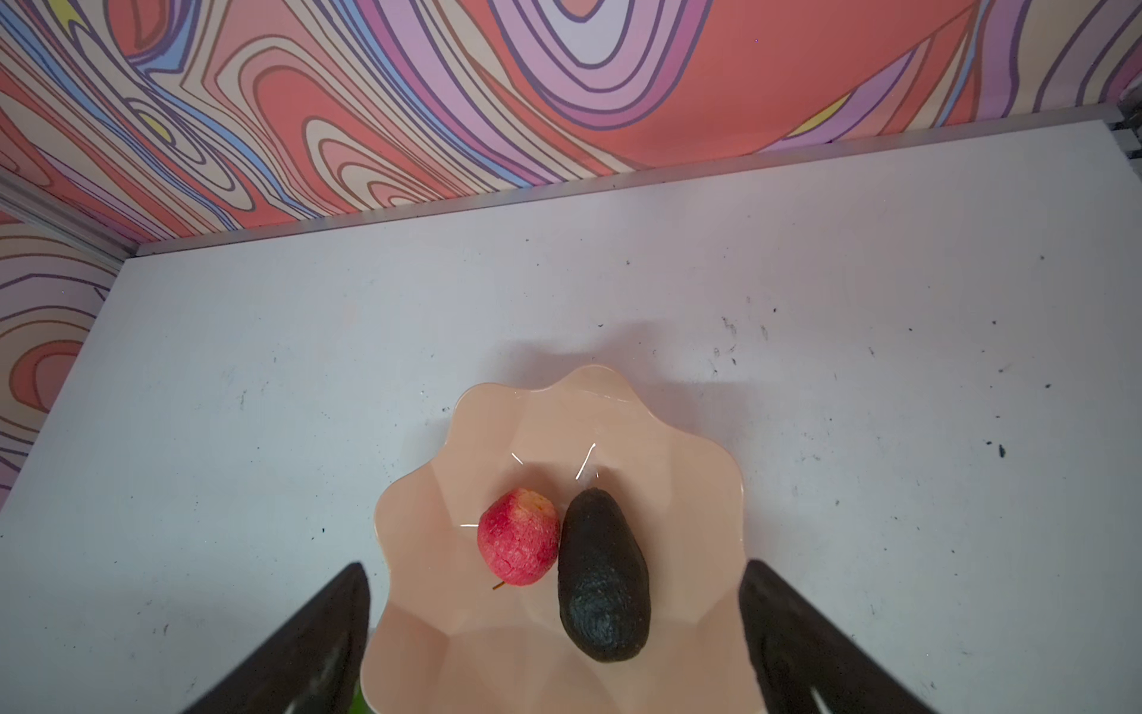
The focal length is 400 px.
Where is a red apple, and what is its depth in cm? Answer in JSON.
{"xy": [517, 534], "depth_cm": 25.9}
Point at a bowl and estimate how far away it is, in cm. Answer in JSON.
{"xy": [470, 648], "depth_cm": 27.4}
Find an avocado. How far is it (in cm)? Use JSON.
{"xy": [604, 578], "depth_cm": 23.6}
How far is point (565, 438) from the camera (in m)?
0.30
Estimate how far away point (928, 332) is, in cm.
29.9
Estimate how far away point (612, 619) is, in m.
0.23
